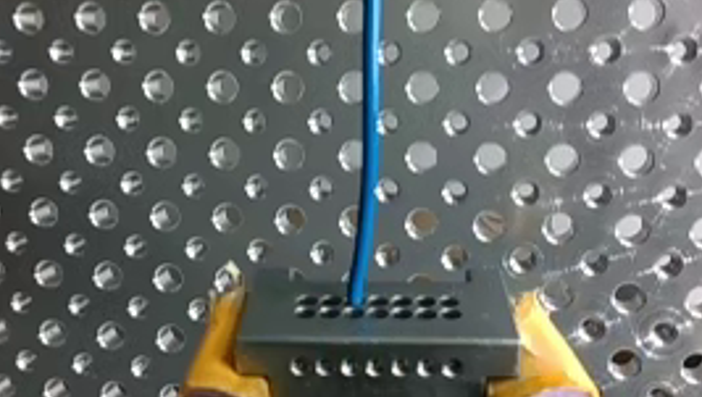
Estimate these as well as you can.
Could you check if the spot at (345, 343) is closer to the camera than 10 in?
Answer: yes
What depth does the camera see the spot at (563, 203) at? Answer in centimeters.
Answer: approx. 22.7 cm
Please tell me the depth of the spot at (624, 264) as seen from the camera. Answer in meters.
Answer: approx. 0.227 m
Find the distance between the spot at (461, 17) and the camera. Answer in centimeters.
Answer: approx. 22.3 cm
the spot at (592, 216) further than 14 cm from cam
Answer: yes
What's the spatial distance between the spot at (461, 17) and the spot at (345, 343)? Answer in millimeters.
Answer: approx. 135 mm
